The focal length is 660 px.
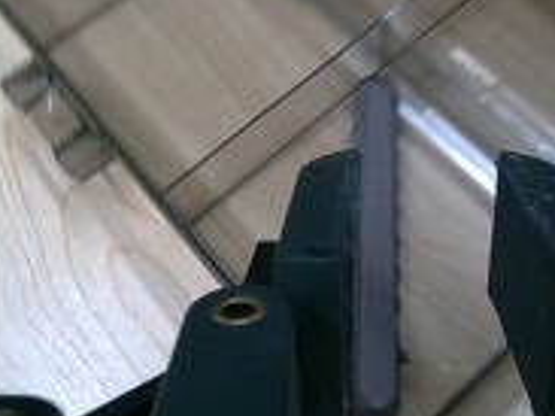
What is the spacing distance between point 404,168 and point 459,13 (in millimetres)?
49

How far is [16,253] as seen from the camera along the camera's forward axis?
167 mm

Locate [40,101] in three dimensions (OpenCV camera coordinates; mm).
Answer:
(-54, -25, 163)

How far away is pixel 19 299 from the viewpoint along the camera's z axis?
0.16 meters

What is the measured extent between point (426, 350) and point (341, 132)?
5.8cm

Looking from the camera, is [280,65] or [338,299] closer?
[338,299]

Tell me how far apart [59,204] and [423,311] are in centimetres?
9.2

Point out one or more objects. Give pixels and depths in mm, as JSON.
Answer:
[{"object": "thin dark strip", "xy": [377, 244], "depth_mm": 145}]

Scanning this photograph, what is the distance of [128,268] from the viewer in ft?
0.53

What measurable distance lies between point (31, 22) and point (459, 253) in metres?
0.14

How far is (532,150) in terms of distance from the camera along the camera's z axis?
152 mm

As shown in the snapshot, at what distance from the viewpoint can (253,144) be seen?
167mm

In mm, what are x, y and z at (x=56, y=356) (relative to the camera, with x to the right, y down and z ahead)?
(-48, 33, 155)

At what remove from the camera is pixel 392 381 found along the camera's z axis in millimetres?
134

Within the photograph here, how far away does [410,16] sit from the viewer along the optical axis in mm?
175

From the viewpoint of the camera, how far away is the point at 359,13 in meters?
0.18

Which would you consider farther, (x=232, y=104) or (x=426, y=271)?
(x=232, y=104)

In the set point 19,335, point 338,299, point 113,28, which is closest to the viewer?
point 338,299
